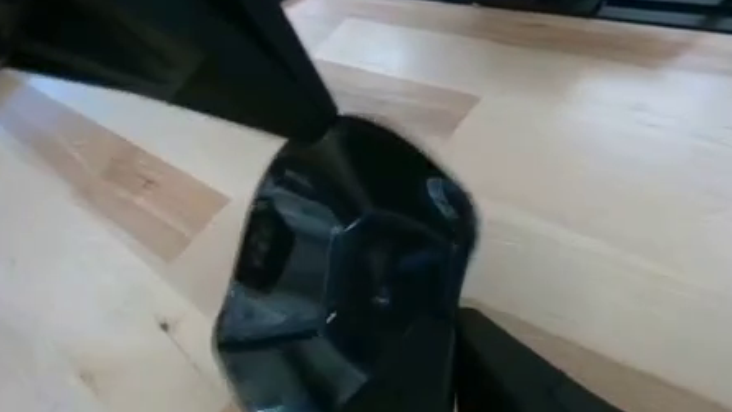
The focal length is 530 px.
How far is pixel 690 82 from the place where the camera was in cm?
17.2

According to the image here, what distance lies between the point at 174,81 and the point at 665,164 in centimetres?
13.8

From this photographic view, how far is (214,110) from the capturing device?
0.13 metres

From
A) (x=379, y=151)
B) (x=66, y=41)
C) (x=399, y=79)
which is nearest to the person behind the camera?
(x=66, y=41)

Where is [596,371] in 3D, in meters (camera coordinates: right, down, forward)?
(0.058, 0.041, 0.127)

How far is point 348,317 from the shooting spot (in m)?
0.12

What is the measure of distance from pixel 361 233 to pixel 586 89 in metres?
0.11

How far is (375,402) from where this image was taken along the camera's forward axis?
6.5 cm

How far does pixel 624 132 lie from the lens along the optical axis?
0.559 ft

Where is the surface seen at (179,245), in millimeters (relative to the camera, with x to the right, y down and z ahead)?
(-77, 17, 227)

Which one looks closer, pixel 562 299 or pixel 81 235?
pixel 562 299

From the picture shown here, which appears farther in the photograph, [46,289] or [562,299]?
[46,289]

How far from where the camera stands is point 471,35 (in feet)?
0.78

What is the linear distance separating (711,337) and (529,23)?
15.3cm

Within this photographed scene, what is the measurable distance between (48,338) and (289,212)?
0.15 metres

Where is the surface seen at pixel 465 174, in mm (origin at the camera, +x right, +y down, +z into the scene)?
(35, -11, 187)

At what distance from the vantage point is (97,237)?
25.6 cm

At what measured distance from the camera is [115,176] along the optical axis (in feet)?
0.94

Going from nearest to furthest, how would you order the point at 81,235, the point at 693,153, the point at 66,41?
the point at 66,41 → the point at 693,153 → the point at 81,235

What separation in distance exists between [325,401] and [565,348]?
6.3cm

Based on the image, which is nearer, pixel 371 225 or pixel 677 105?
pixel 371 225

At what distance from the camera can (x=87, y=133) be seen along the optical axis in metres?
0.33

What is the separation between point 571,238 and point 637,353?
0.130 feet
